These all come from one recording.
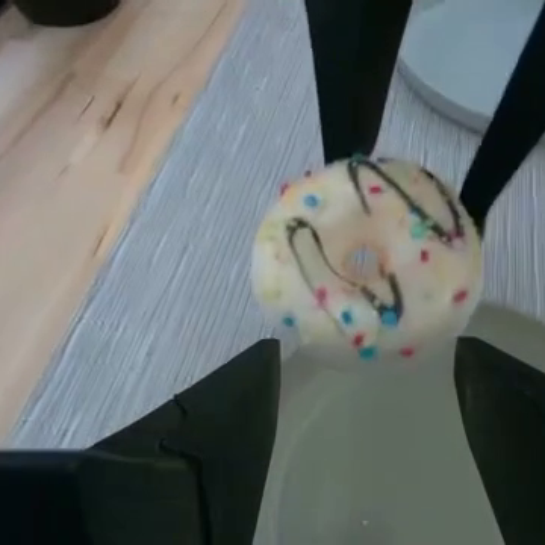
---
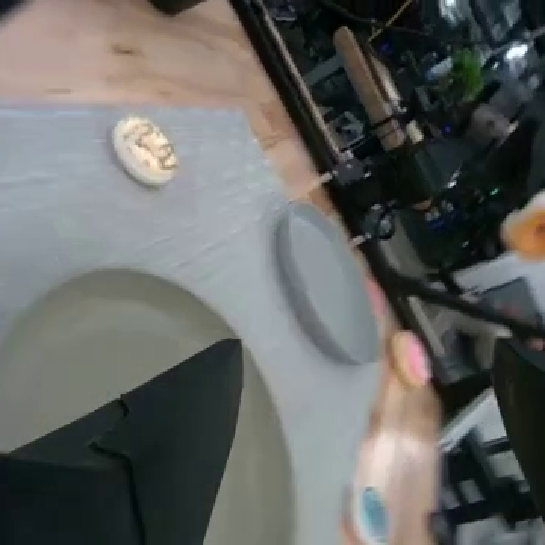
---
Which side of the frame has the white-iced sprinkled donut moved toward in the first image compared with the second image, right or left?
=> right
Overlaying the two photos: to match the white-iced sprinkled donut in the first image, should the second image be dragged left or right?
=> right
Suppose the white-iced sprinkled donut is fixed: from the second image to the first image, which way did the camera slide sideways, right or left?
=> left
